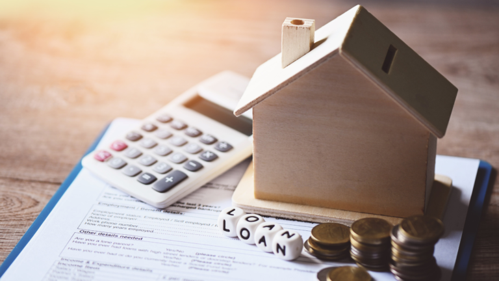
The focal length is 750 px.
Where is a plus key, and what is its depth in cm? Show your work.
Pixel: (169, 181)
Edges: (154, 189), (184, 173)
Apparent size = sqrt((184 - 154)^2 + (189 - 173)^2) = 34 px
Physical size ≈ 1.8 cm
Distance from the camera = focal length * physical size / apparent size = 750 * 1.8 / 34 = 39.7 cm
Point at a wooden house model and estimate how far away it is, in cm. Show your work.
Pixel: (347, 119)
Edges: (263, 64), (433, 175)
Apparent size = sqrt((433 - 263)^2 + (175 - 64)^2) = 203 px
Physical size ≈ 9.7 cm
Distance from the camera = focal length * physical size / apparent size = 750 * 9.7 / 203 = 35.8 cm
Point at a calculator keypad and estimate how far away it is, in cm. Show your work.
Pixel: (164, 152)
Edges: (98, 160), (229, 144)
Apparent size = sqrt((229 - 98)^2 + (160 - 144)^2) = 132 px
Physical size ≈ 7.6 cm
Distance from the camera = focal length * physical size / apparent size = 750 * 7.6 / 132 = 43.2 cm
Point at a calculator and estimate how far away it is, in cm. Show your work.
Pixel: (179, 144)
Edges: (109, 183), (248, 82)
Apparent size = sqrt((248 - 109)^2 + (183 - 82)^2) = 172 px
Physical size ≈ 9.9 cm
Distance from the camera = focal length * physical size / apparent size = 750 * 9.9 / 172 = 43.2 cm
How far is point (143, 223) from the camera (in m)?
0.39
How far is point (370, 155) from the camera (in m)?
0.36
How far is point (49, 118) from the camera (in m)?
0.50
